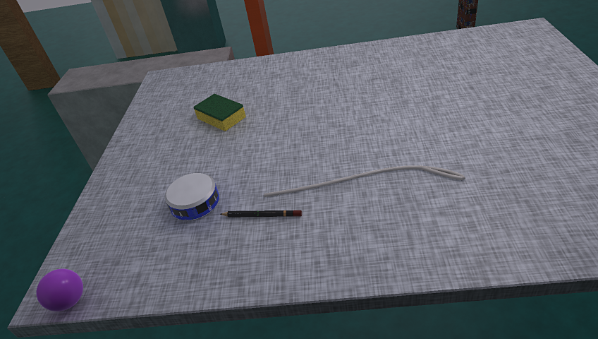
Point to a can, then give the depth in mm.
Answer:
(192, 196), 695 mm

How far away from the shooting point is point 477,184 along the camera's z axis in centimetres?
67.3

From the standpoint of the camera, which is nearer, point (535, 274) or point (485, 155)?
point (535, 274)

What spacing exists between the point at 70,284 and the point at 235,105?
461 millimetres

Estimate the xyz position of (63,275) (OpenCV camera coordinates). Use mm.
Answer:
(-319, 143, 586)

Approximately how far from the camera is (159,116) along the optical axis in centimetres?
97.0

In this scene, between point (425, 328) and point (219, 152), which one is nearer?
point (219, 152)

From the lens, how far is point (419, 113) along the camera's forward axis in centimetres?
83.7

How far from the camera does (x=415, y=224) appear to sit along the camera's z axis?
2.072ft

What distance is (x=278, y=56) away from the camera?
1115 millimetres

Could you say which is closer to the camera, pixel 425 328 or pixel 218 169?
pixel 218 169

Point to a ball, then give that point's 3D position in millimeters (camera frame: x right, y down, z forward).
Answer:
(59, 289), at (-317, 159, 573)

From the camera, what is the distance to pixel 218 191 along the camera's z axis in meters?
0.730

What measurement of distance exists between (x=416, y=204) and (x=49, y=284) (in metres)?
0.527

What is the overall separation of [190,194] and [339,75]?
475mm

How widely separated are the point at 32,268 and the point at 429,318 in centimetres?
169.1

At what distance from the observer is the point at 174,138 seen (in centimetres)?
89.4

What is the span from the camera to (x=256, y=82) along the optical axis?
1.024 metres

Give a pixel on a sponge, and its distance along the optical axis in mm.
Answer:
[220, 111], 886 mm

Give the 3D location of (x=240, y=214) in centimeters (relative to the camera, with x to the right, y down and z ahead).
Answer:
(-9.4, 7.1, 68.8)
